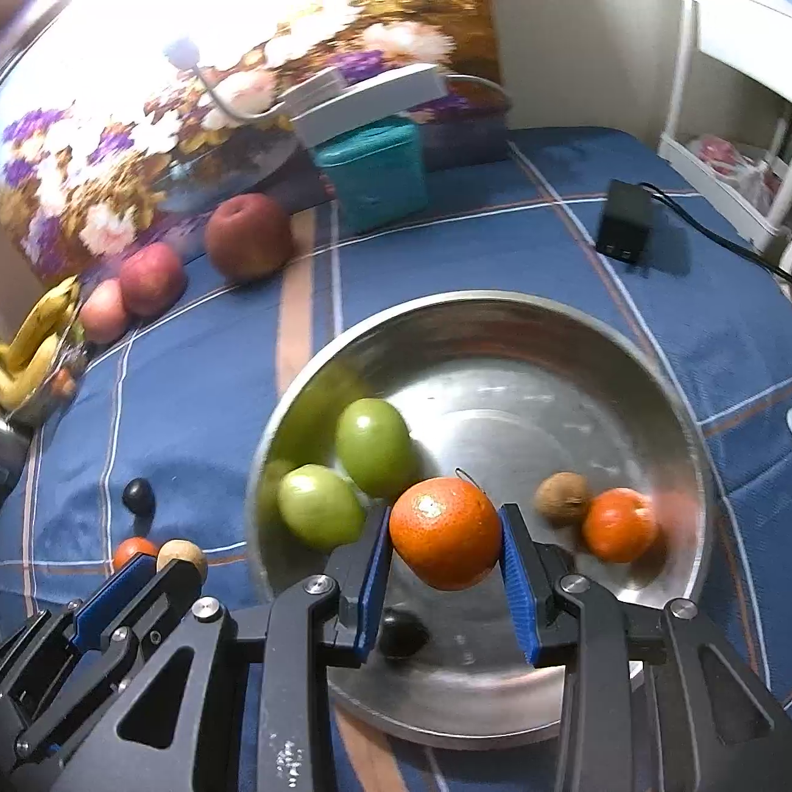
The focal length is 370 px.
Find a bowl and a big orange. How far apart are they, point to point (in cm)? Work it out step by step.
Bowl: at (564, 317), depth: about 18.7 cm
Big orange: at (445, 532), depth: about 9.6 cm
Difference across the image: about 10.6 cm
Depth difference = 18.7 - 9.6 = 9.1 cm
Total distance = sqrt(difference across the image^2 + depth difference^2) = sqrt(10.6^2 + 9.1^2) = 14.0 cm
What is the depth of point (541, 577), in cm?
7.9
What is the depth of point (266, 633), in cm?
6.0
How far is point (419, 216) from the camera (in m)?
0.278
